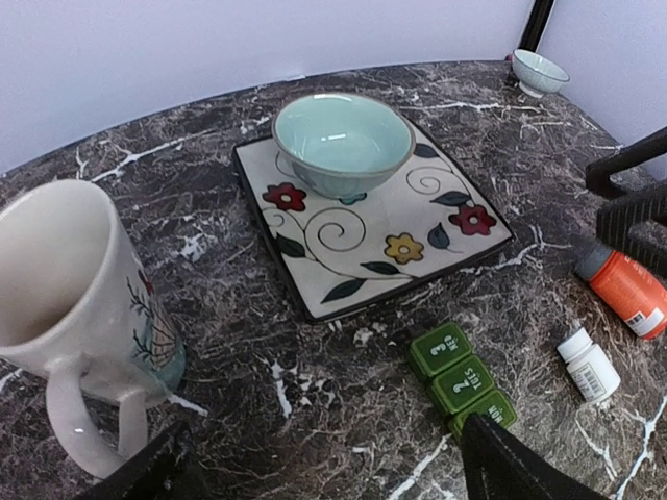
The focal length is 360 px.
Would the orange bottle at x=623, y=283 survive a crop that discards the right half of the image?
No
After a left-right flip of the picture, where would the orange bottle at x=623, y=283 sit relative to the cream mug at x=87, y=325: right or left?
Left
Would the camera flash's light be stronger by the time it reached the cream mug at x=87, y=325 than at the orange bottle at x=623, y=283?
Yes
